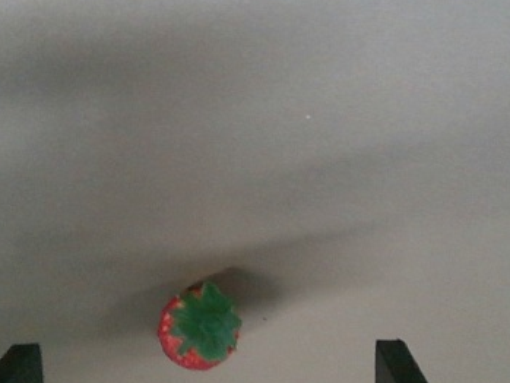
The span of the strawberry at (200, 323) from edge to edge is 3.1 cm.
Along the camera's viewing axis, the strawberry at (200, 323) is 22.8 cm out.
